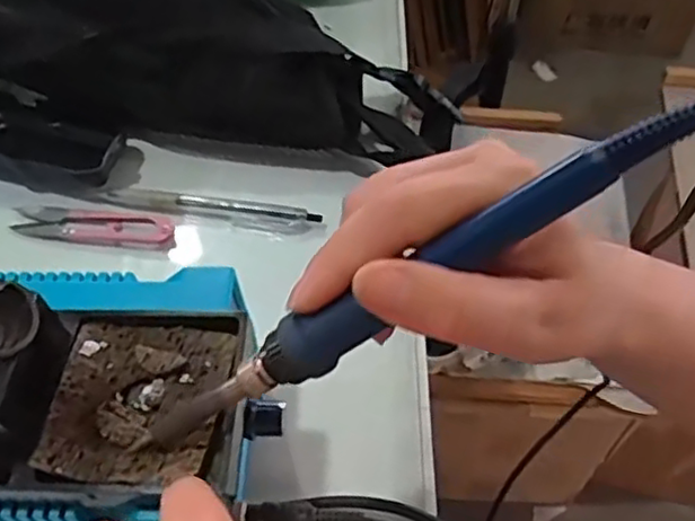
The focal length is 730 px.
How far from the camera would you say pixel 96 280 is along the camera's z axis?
0.326 m

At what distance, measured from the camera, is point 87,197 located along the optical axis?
0.459m

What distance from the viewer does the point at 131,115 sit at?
0.477 metres

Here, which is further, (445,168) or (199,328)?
(199,328)

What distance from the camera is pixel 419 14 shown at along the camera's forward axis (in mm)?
1399

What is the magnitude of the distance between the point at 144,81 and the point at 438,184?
29.8 cm

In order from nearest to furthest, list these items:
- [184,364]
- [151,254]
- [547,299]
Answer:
[547,299] < [184,364] < [151,254]

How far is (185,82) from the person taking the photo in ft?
1.500

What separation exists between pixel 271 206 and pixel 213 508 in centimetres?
26.6

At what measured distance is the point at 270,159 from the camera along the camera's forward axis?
0.490 meters

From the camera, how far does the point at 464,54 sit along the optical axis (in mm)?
1531

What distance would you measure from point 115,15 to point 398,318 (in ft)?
1.068

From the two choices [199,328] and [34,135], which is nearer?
[199,328]

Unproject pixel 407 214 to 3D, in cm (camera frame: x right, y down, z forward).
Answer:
(1.8, -1.4, 21.8)

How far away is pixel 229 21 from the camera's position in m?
0.434

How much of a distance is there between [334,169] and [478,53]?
3.799 ft

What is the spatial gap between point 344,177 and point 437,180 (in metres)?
0.259

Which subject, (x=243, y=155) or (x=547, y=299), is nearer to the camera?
(x=547, y=299)

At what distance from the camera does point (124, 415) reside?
0.275 m

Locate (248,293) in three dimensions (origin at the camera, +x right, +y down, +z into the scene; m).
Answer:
(-0.061, 0.021, 0.457)

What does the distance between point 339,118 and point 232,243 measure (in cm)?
10.4

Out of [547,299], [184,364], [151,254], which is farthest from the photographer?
[151,254]

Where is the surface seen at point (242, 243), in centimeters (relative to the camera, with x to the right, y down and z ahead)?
(-6.6, -1.1, 45.8)
